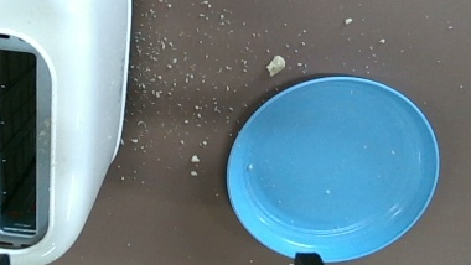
Prompt: How far should you strafe to line up with the white toaster at (19, 26)? Tell me briefly.
Response: Approximately 0.084 m left.

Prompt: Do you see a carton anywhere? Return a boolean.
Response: False

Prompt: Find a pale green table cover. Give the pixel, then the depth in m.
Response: The camera can't see the pale green table cover from here.

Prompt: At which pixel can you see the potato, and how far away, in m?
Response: I don't see the potato anywhere in the frame.

Prompt: If the hand keeps moving straight where it points, how far until the fingertips are level with the blue plate at (335, 166)? Tell me briefly.
Response: About 0.303 m.

